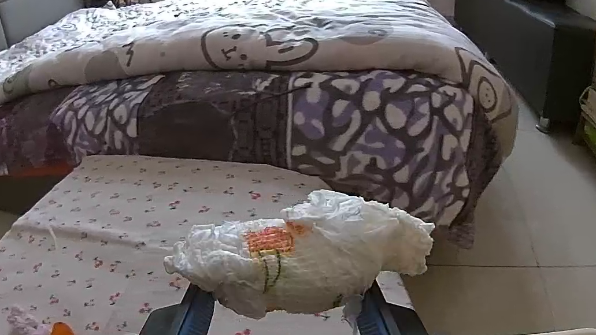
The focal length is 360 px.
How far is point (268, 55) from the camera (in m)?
0.54
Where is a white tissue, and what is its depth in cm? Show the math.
Pixel: (313, 257)
Opposite edges: (288, 208), (318, 312)
Apparent span = √((318 − 288)² + (312 − 208)²) = 108 px
True span ≈ 3.2 cm
Depth = focal length × true span ÷ apparent span = 360 × 3.2 ÷ 108 = 10.7 cm
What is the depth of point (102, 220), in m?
0.43
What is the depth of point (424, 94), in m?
0.45
